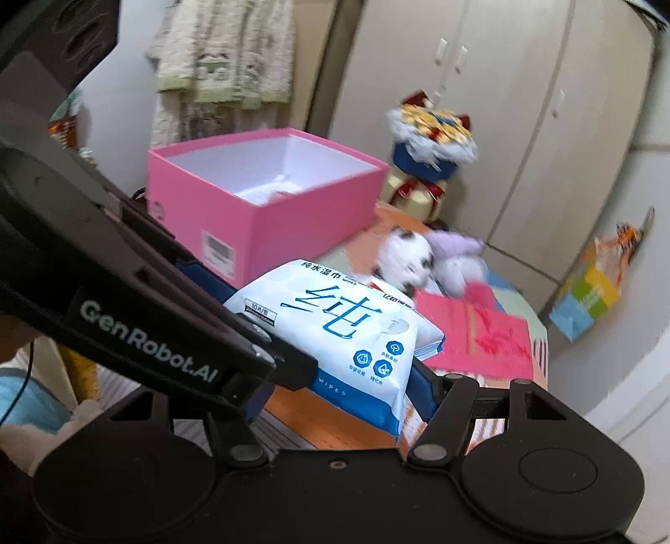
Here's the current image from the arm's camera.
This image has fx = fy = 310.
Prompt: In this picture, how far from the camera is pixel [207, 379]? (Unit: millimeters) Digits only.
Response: 71

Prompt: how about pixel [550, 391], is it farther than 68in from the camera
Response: no

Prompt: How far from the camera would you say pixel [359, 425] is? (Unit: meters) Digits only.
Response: 0.244

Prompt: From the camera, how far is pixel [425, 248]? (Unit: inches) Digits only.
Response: 14.2

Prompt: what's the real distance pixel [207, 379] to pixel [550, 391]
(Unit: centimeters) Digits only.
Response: 98.3

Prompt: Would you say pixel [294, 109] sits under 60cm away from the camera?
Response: no

